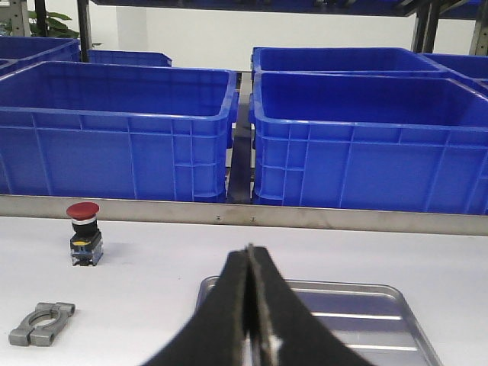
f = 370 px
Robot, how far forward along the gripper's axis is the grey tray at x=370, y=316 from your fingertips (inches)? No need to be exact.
9in forward.
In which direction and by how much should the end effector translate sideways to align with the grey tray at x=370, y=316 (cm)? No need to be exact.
For the grey tray at x=370, y=316: 13cm right.
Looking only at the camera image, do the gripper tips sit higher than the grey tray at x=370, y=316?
Yes.
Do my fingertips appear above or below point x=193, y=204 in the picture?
In the picture, the fingertips are below point x=193, y=204.
